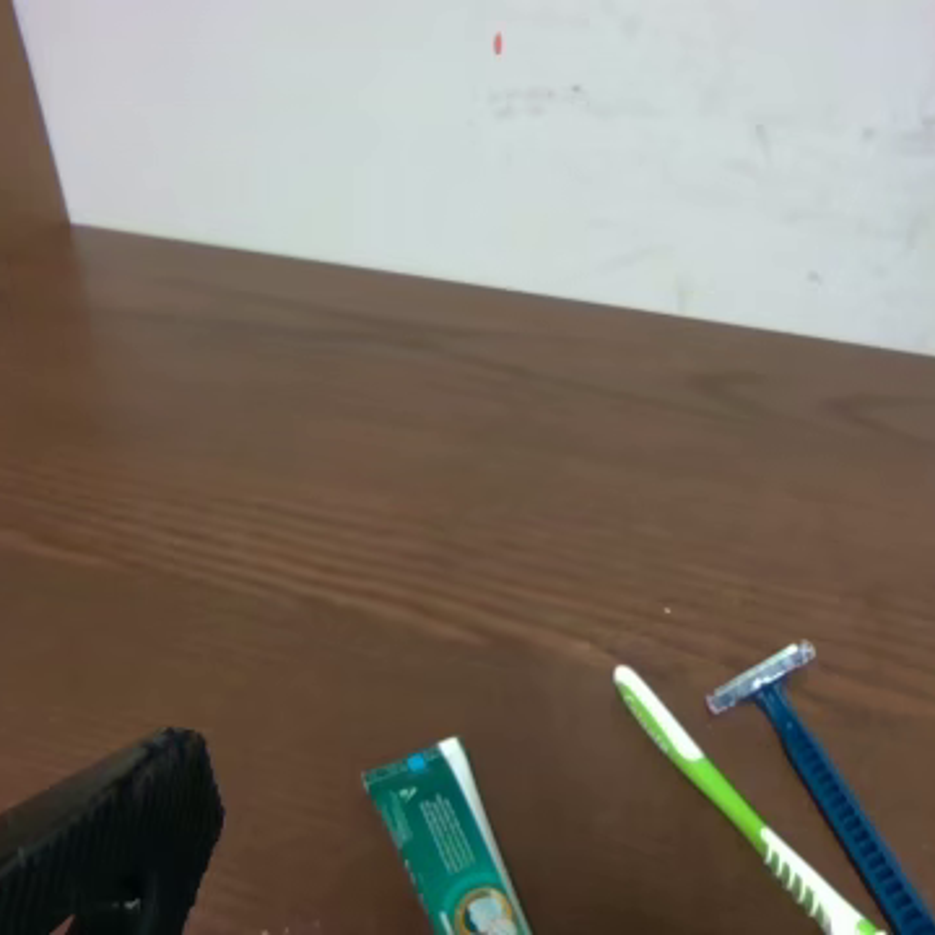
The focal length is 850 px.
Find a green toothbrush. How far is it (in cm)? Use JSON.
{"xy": [816, 897], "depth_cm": 24.5}
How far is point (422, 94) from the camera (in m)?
0.565
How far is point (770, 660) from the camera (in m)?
0.327
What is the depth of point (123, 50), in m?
0.586
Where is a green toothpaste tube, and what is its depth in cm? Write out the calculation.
Location: (424, 793)
Opposite edges: (407, 869), (491, 835)
Size in the image = sqrt((491 - 407)^2 + (869 - 835)^2) = 91 px
True size: about 2.6 cm
Distance = focal length * true size / size in the image = 850 * 2.6 / 91 = 24.3 cm
